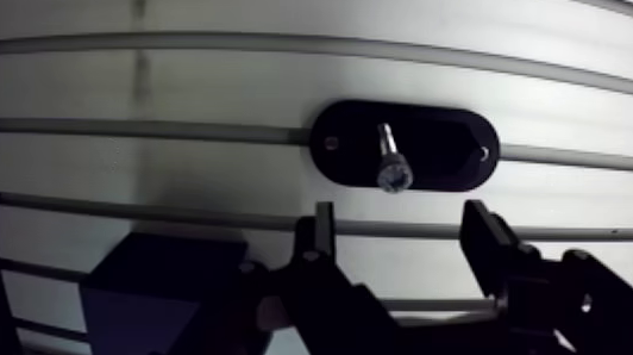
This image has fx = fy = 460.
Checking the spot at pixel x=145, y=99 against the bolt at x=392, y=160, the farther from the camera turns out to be the spot at pixel x=145, y=99.
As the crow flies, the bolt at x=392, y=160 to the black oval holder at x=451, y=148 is 5.7cm.
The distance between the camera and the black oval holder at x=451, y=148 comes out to 23.8cm.
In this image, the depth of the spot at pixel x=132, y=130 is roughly 25.0cm.
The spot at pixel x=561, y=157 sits 25.5cm from the camera.
